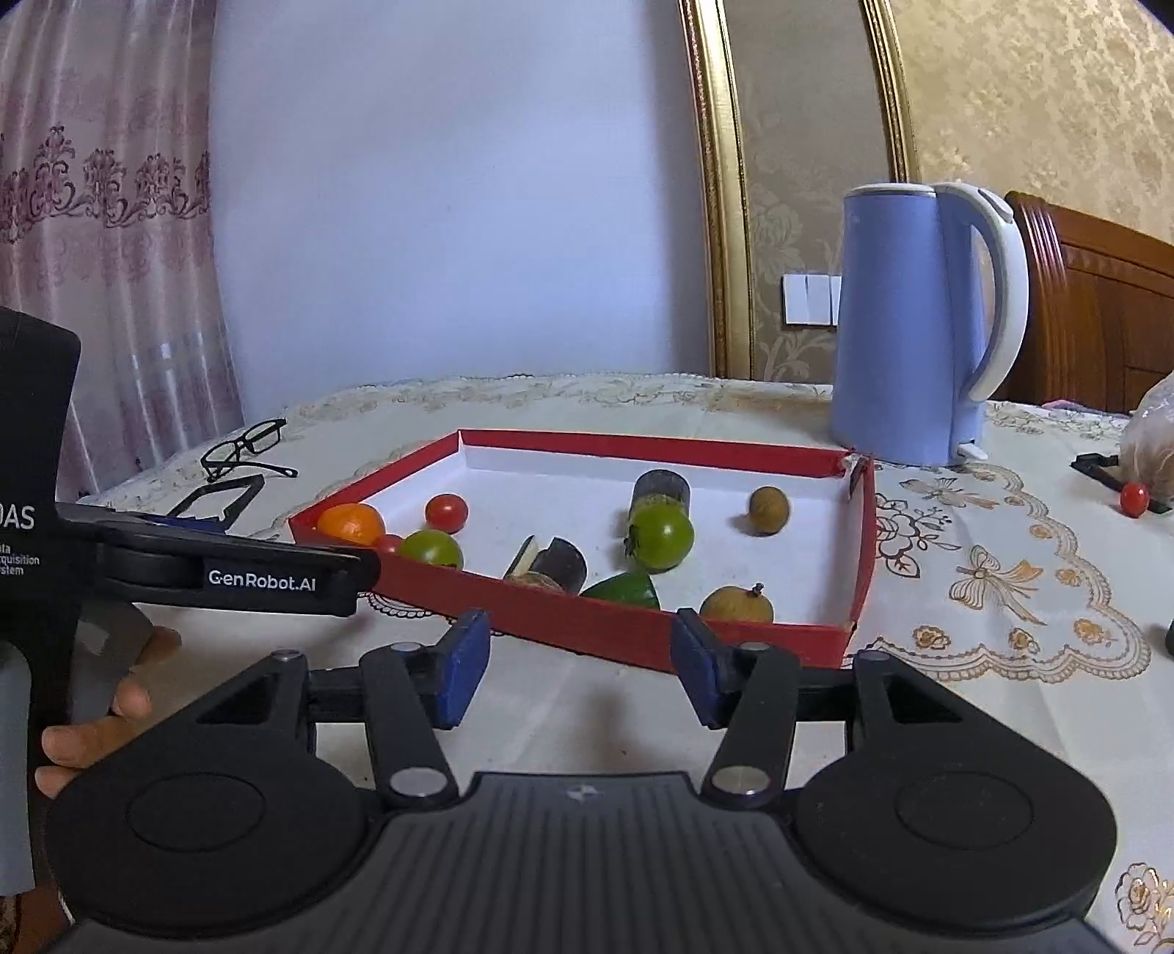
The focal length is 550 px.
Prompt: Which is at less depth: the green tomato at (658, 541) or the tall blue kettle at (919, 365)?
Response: The green tomato.

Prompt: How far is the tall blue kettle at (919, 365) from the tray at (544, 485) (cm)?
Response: 31.6 centimetres.

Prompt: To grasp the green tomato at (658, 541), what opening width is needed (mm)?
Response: 35 millimetres.

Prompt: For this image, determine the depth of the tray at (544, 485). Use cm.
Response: 41.4 centimetres.

